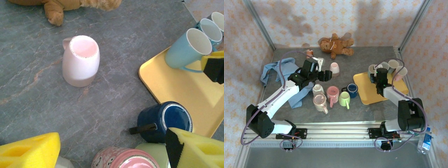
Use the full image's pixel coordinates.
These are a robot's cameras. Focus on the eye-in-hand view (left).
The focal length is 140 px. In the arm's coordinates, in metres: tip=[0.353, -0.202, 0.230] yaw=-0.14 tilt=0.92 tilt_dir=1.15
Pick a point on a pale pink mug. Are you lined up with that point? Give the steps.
Pale pink mug: pixel (81, 60)
Going straight down, the gripper lands at: (78, 142)
Error right in the image ~ -0.015 m (as if seen from straight overhead; perspective puts the point's pixel right of the landing spot)
Error up in the image ~ 0.131 m
Image right, in the arm's axes = (cos(yaw), sin(yaw)) = (cos(-0.14), sin(-0.14)) = (0.990, -0.140)
Image up, in the arm's axes = (-sin(yaw), cos(yaw)) = (0.140, 0.990)
Move = error right * image right + error up * image up = -0.015 * (0.990, -0.140) + 0.131 * (0.140, 0.990) = (0.003, 0.132) m
New position = tip + move = (0.353, -0.202) + (0.003, 0.132) = (0.356, -0.070) m
Length of the move = sqrt(0.003**2 + 0.132**2) = 0.132 m
Lined up (within 0.02 m)? 0.132 >= 0.02, so no
